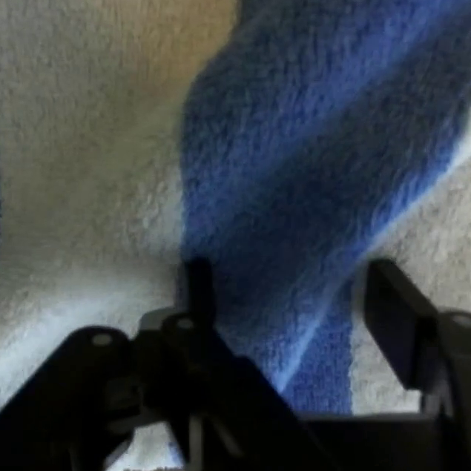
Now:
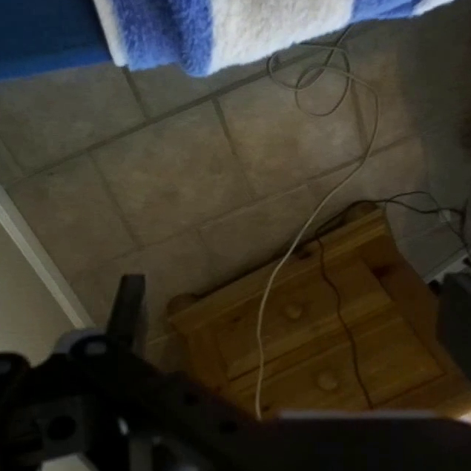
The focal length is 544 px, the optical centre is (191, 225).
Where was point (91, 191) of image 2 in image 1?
hidden
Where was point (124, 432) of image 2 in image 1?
on the gripper
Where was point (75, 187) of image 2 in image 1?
hidden
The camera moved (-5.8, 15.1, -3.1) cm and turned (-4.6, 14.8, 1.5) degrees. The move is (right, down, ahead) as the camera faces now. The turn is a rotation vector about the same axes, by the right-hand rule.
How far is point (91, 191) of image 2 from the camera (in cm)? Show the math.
In image 1: hidden, so can't triangulate
Estimated depth ≈ 136.8 cm
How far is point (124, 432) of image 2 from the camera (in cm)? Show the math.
In image 1: it moves with the camera, so can't triangulate
Estimated depth ≈ 10.0 cm
